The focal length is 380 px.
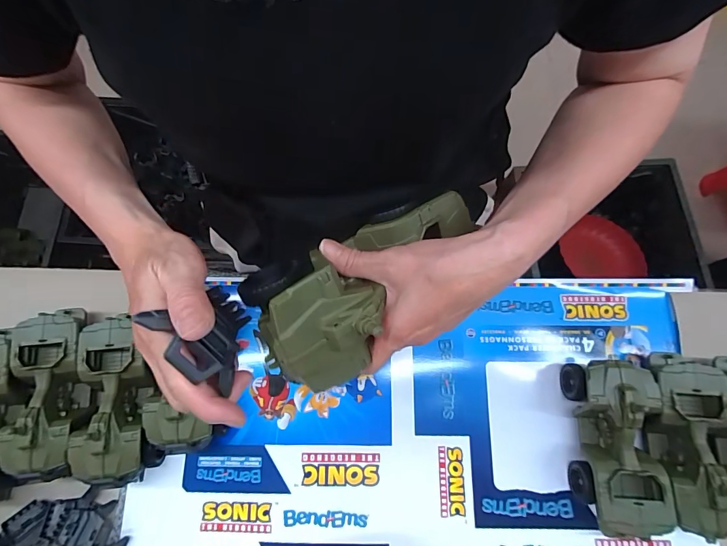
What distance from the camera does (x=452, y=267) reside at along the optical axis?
22.8 cm

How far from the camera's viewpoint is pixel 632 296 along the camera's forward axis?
1.728ft

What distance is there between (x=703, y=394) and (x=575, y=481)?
174 mm

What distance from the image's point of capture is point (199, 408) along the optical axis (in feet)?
0.671

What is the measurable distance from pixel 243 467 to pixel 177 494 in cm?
8.3

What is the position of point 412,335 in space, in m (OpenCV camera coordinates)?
(0.032, 0.041, 0.252)

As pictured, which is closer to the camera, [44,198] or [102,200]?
[102,200]

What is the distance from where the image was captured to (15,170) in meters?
1.218

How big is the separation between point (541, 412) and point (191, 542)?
47.0cm

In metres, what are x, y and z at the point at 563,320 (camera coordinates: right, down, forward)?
(0.271, 0.064, 0.520)

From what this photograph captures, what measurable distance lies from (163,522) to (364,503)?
24.2cm

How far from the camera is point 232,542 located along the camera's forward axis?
445 millimetres

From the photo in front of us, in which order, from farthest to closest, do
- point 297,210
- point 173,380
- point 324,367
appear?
1. point 297,210
2. point 324,367
3. point 173,380

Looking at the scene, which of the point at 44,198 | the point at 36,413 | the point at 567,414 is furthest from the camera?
the point at 44,198

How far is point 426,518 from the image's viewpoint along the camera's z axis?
45.4cm

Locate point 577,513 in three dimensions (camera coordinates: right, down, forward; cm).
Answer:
(25.6, 28.7, 45.6)

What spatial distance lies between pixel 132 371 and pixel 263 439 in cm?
17.7

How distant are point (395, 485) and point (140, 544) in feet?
1.010

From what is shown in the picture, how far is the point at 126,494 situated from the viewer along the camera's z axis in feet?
1.491

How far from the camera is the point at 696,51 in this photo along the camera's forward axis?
0.263 metres

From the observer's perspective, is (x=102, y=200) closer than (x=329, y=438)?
Yes

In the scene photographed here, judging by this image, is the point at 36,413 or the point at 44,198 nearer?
the point at 36,413

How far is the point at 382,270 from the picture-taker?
0.830 feet
